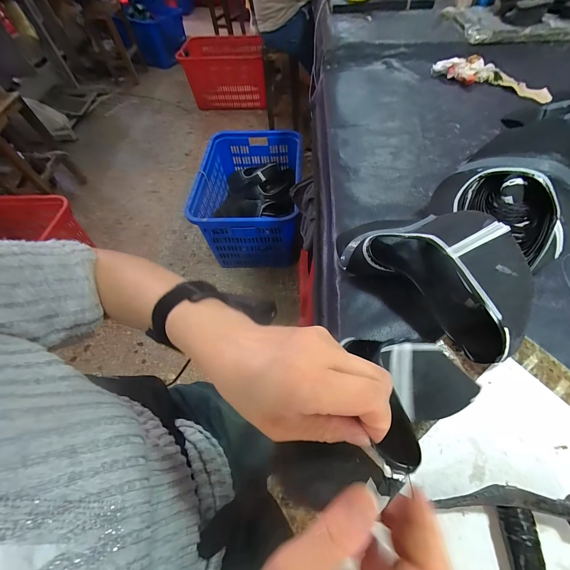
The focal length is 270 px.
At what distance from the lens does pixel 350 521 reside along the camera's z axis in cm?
12.5

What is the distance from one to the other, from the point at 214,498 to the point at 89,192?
1880 mm

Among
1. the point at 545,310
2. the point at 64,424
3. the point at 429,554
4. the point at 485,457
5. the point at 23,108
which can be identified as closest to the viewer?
the point at 429,554

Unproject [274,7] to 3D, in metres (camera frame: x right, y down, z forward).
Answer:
(-0.043, -1.333, 1.398)

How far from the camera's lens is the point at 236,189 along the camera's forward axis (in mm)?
1417

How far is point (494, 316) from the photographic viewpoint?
0.270m

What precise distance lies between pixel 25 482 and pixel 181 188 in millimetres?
1695

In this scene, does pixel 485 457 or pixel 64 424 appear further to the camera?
pixel 485 457

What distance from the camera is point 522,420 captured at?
0.260m

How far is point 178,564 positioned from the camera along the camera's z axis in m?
0.227

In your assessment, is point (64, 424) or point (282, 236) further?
point (282, 236)

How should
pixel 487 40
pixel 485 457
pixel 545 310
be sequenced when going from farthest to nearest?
pixel 487 40, pixel 545 310, pixel 485 457

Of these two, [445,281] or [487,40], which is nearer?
[445,281]

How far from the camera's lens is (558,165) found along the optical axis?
1.108 feet

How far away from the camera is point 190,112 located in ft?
6.962

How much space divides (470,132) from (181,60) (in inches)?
85.07

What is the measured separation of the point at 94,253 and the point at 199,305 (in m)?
0.142

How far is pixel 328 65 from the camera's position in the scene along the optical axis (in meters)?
0.842

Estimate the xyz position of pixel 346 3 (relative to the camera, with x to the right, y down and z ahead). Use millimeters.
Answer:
(223, -991, 1009)

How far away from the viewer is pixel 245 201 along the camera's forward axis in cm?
122.5

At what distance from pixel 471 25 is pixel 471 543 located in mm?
1254

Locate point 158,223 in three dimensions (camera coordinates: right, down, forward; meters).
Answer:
(-0.683, -0.328, 1.548)

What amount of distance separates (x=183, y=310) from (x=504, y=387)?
1.105ft
